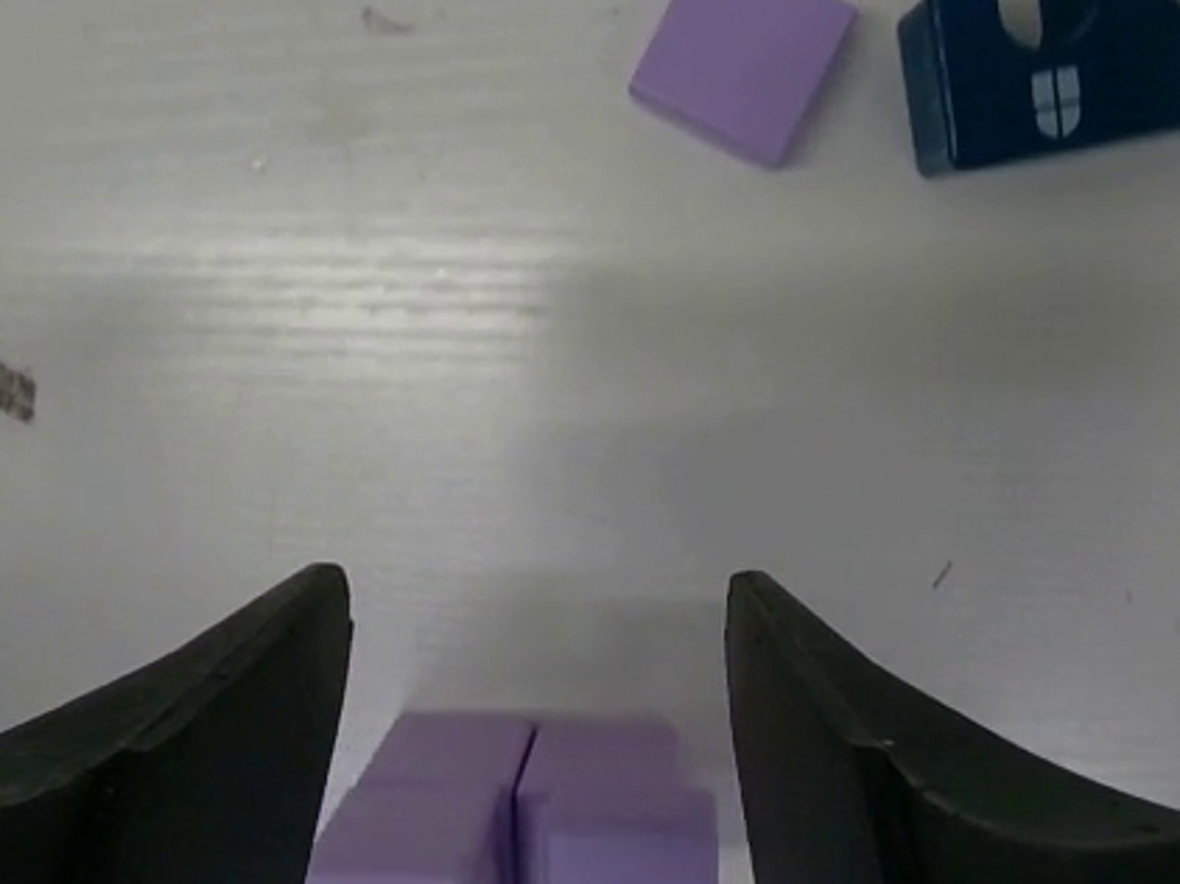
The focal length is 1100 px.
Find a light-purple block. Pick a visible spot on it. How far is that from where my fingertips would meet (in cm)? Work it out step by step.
Where the fingertips would meet: pixel (532, 595), depth: about 14.9 cm
Light-purple block: pixel (747, 43), depth: about 18.8 cm
Forward = object depth - fingertip depth = 18.8 - 14.9 = 3.9 cm
Right of the fingertips: about 3.5 cm
Down from the fingertips: about -9.0 cm
Total distance = sqrt(forward^2 + right^2 + down^2) = sqrt(3.9^2 + 3.5^2 + (-9.0)^2) = 10.4 cm
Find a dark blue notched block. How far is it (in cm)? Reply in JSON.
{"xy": [1131, 62], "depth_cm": 16.8}
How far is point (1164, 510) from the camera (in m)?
0.209
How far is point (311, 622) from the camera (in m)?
0.128
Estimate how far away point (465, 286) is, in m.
0.216
